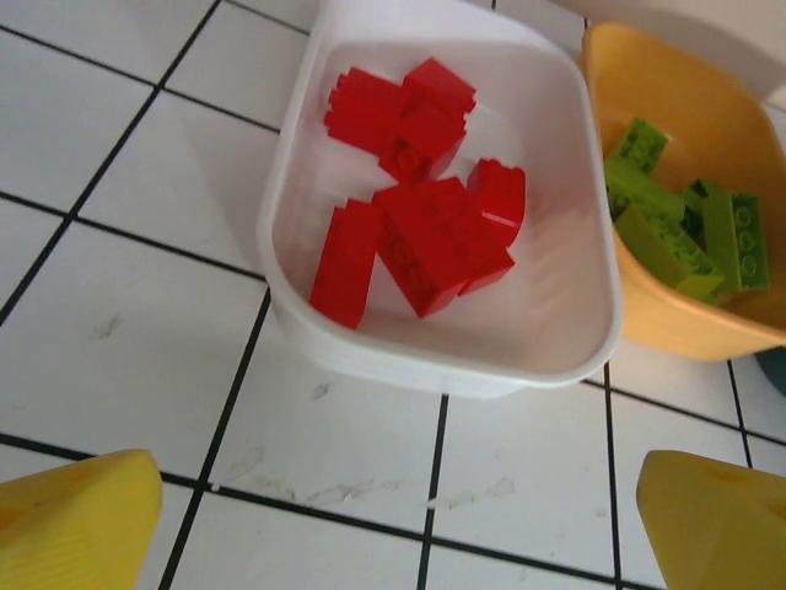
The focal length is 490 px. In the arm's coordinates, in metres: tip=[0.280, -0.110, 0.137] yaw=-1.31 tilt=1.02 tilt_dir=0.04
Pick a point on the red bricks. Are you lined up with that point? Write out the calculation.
Red bricks: at (424, 234)
Where the gripper would land, going straight down: (290, 526)
Offset right in the picture ≈ 0.048 m
Offset up in the picture ≈ 0.133 m
Picture right, in the arm's axes = (cos(yaw), sin(yaw)) = (cos(-1.31), sin(-1.31)) = (0.258, -0.966)
Picture up, in the arm's axes = (-sin(yaw), cos(yaw)) = (0.966, 0.258)
Move = offset right * picture right + offset up * picture up = 0.048 * (0.258, -0.966) + 0.133 * (0.966, 0.258) = (0.141, -0.012) m
Goal = tip + move = (0.280, -0.110) + (0.141, -0.012) = (0.421, -0.122) m
Length of the move = sqrt(0.141^2 + (-0.012)^2) = 0.142 m
Lined up (within 0.02 m)? 0.142 >= 0.02, so no
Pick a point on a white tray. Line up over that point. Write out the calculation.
White tray: at (553, 320)
Where the gripper would land, going straight down: (290, 526)
Offset right in the picture ≈ 0.123 m
Offset up in the picture ≈ 0.100 m
Picture right, in the arm's axes = (cos(yaw), sin(yaw)) = (cos(-1.31), sin(-1.31)) = (0.258, -0.966)
Picture up, in the arm's axes = (-sin(yaw), cos(yaw)) = (0.966, 0.258)
Move = offset right * picture right + offset up * picture up = 0.123 * (0.258, -0.966) + 0.100 * (0.966, 0.258) = (0.128, -0.093) m
Goal = tip + move = (0.280, -0.110) + (0.128, -0.093) = (0.408, -0.203) m
Length of the move = sqrt(0.128^2 + (-0.093)^2) = 0.158 m
Lined up already (within 0.02 m)? 0.158 >= 0.02, so no
